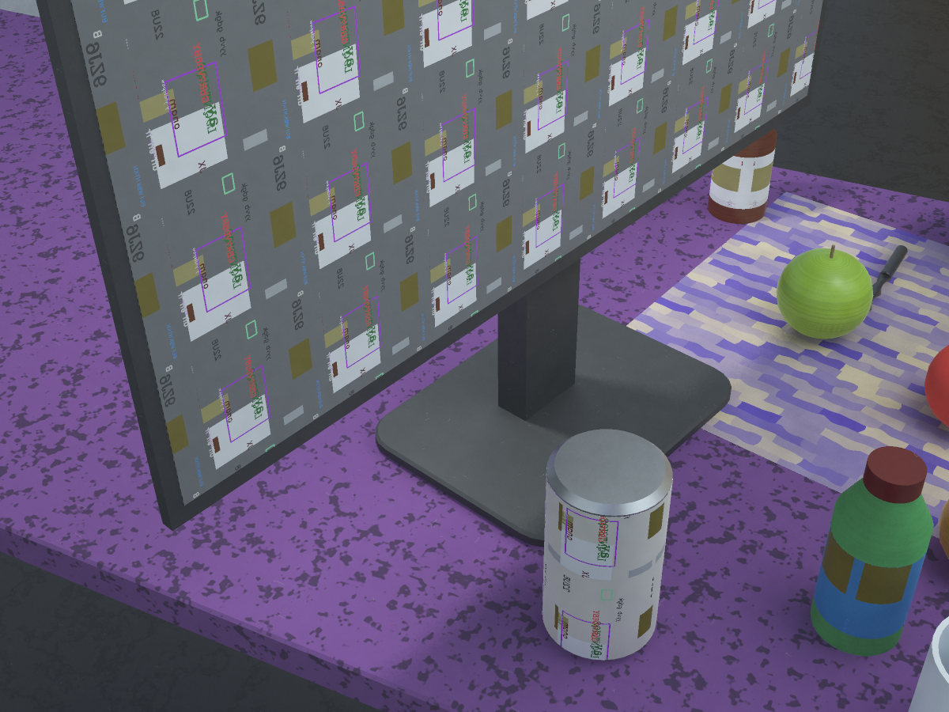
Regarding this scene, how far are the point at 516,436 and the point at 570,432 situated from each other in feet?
0.121

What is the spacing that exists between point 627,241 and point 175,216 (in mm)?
583

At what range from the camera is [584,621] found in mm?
658

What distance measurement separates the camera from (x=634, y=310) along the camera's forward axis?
951 mm

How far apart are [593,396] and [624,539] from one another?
0.243 meters

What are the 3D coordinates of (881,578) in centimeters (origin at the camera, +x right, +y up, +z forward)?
(21.7, -11.9, 64.2)

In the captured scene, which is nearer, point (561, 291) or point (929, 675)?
point (929, 675)

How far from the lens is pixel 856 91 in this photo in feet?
9.677

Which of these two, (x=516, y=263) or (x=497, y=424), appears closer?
(x=516, y=263)

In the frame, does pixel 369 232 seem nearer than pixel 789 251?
Yes

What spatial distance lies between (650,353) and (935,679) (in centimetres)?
35.7

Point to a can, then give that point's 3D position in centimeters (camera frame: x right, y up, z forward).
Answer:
(604, 543), at (6.7, -9.6, 61.8)

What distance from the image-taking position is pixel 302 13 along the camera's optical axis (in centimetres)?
51.9

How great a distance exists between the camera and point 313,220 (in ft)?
1.890

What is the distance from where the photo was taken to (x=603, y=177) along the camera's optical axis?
0.760m

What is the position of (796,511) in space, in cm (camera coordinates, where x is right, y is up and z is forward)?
(20.7, -10.0, 77.2)

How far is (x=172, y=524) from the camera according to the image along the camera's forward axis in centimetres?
58.8

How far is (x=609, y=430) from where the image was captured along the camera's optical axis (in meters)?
0.652
